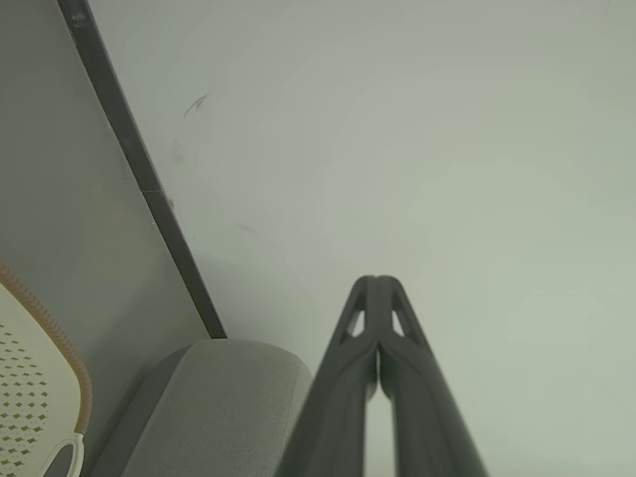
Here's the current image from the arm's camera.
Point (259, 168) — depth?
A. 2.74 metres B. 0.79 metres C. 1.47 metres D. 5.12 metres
B. 0.79 metres
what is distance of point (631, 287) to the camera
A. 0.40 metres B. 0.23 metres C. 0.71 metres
C. 0.71 metres
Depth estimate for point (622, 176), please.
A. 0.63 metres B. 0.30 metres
A. 0.63 metres
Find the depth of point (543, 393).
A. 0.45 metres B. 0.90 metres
B. 0.90 metres
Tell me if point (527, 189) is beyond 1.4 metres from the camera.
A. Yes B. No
B. No
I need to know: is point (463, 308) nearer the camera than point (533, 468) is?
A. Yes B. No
A. Yes
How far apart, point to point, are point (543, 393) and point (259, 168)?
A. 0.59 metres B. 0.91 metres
B. 0.91 metres
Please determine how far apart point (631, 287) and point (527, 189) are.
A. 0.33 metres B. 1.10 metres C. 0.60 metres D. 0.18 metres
A. 0.33 metres
